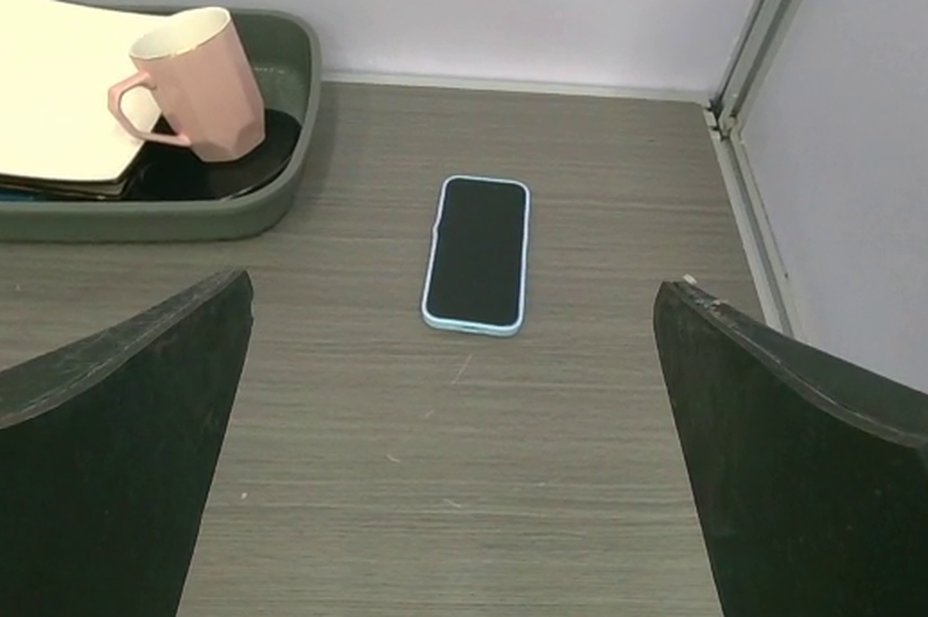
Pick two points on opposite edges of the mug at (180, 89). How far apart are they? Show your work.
Physical span ≈ 11.5 cm
Opposite edges: (156, 27), (209, 161)
Span in pixels = sqrt((209 - 156)^2 + (161 - 27)^2) = 144 px
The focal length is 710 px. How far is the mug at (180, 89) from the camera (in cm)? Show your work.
Depth = focal length * physical span / span in pixels = 710 * 11.5 / 144 = 56.7 cm
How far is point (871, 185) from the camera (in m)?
0.51
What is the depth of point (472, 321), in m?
0.52
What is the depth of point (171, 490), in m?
0.11
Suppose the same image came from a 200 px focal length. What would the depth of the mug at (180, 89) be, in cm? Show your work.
Depth = focal length * physical span / span in pixels = 200 * 11.5 / 144 = 16.0 cm
